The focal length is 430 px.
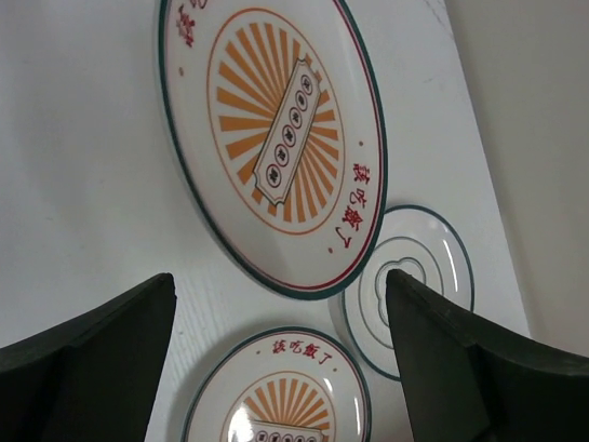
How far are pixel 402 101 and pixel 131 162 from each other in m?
0.298

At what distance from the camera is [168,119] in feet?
0.550

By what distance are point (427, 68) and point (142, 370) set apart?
483 mm

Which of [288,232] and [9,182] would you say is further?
[9,182]

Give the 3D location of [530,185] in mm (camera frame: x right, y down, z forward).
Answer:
(282, -43, 507)

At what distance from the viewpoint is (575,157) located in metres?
0.456

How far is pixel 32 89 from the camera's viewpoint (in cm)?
30.6

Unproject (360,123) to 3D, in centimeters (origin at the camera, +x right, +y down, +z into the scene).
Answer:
(3.5, -5.1, 22.5)

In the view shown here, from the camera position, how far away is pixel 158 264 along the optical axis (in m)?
0.336

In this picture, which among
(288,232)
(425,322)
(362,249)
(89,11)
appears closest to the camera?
(425,322)

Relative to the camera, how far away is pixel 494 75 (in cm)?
50.6

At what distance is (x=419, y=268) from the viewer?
0.460 metres

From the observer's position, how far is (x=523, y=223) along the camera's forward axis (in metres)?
0.527

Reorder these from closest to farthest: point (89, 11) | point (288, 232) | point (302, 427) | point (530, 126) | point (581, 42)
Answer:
point (288, 232), point (89, 11), point (302, 427), point (581, 42), point (530, 126)

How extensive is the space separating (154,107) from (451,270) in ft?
1.146

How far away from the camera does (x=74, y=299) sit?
0.305 meters

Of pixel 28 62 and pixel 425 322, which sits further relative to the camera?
pixel 28 62

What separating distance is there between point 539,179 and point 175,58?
0.468 metres

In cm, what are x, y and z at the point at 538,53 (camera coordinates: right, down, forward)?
(26.4, -18.1, 45.9)

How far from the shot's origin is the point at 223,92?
0.178 metres

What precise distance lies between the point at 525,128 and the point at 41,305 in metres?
0.515

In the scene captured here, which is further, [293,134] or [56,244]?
[56,244]

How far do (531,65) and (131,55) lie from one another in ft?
1.357
